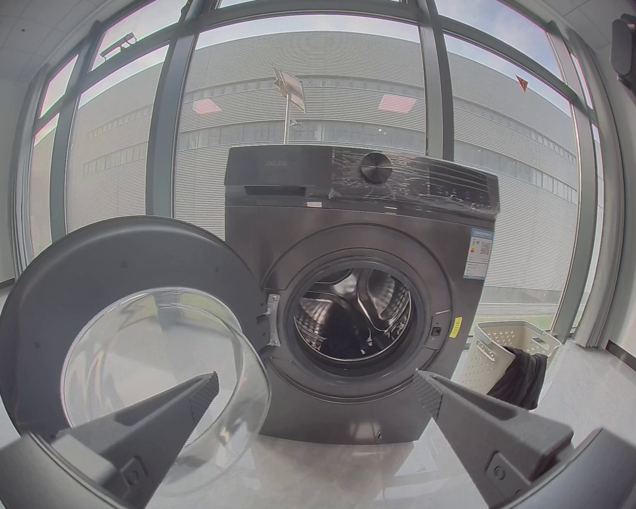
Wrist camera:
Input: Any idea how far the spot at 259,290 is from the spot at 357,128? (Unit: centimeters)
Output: roughly 97.0 cm
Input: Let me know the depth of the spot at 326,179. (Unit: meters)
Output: roughly 0.377 m
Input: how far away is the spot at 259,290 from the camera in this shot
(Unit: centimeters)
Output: roughly 37.3 cm
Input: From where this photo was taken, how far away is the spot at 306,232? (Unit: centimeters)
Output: roughly 40.6 cm
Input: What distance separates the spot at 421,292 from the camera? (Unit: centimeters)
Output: roughly 42.6 cm
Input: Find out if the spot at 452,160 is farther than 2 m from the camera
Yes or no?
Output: no
